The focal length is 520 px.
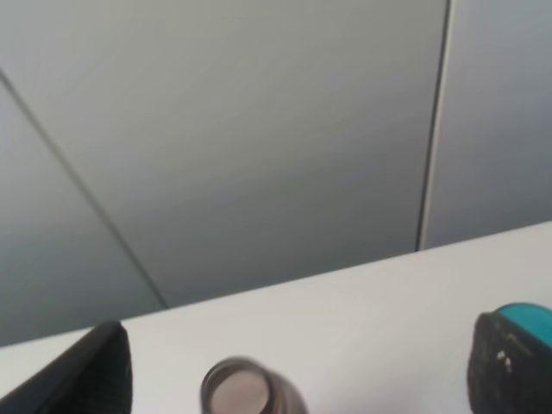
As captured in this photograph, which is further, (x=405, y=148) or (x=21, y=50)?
(x=405, y=148)

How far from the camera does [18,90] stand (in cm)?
47.8

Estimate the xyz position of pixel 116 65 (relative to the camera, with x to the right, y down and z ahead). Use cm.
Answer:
(-14.4, -12.5, 47.9)

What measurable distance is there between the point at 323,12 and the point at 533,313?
326 millimetres

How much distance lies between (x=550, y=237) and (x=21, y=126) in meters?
0.55

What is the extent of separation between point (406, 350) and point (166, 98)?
33.3cm

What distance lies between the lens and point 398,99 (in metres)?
0.56

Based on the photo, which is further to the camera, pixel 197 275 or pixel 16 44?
pixel 197 275

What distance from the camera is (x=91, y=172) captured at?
0.56 metres

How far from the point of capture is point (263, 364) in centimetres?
50.2

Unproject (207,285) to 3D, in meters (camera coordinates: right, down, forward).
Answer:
(-0.101, 0.122, 0.782)

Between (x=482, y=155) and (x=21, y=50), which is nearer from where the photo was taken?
(x=21, y=50)

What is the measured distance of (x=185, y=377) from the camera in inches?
19.75

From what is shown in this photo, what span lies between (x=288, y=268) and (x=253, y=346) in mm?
275

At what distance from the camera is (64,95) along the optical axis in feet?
1.61

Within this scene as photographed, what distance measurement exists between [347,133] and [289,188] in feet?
0.34

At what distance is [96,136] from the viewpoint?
0.53m

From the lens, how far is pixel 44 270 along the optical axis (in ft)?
2.22

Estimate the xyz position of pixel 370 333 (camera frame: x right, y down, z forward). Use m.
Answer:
(0.092, 0.125, 0.510)

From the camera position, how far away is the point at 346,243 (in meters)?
0.76

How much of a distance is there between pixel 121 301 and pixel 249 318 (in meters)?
0.31
